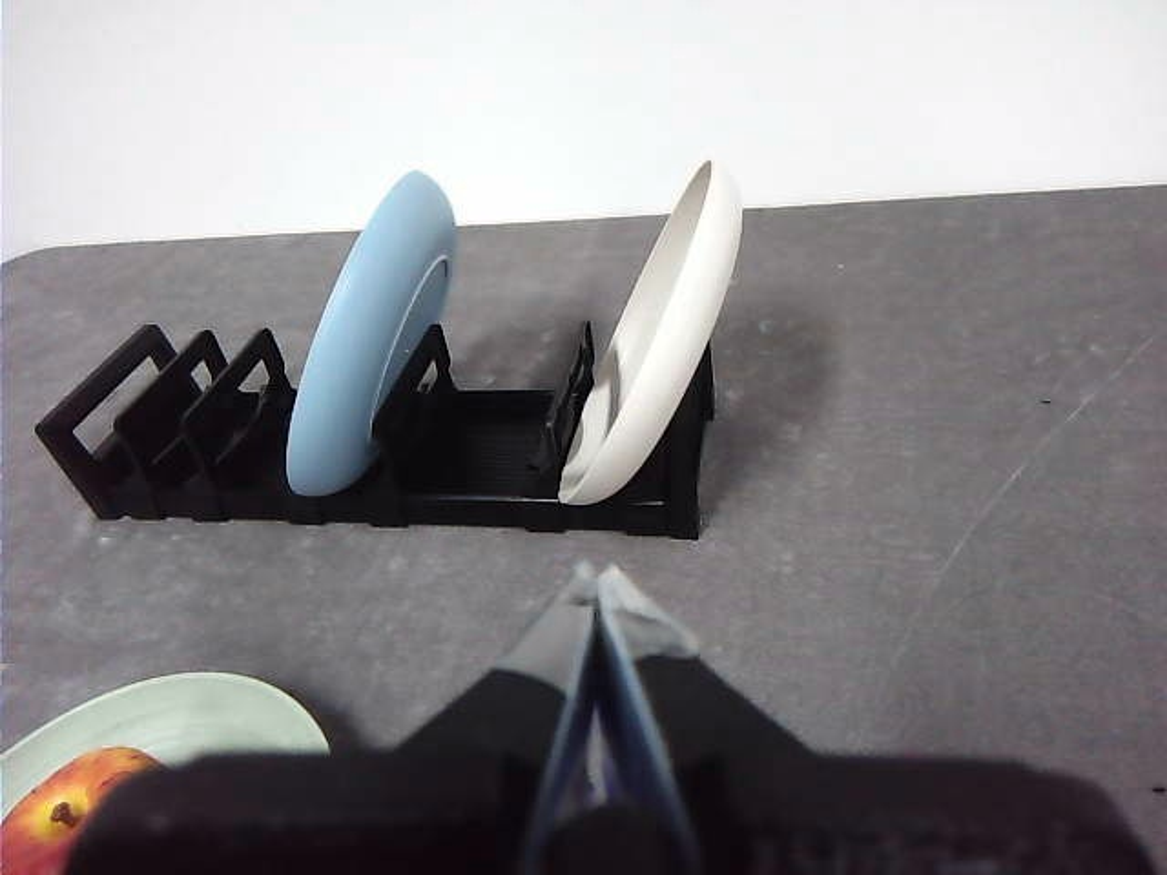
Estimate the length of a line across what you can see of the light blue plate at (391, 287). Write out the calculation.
Real size ~ 18.2 cm
Edges: (298, 493), (438, 188)
Apparent size = sqrt((438 - 298)**2 + (493 - 188)**2) = 336 px
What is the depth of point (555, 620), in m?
0.110
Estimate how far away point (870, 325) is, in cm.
59.2
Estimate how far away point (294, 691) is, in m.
0.420
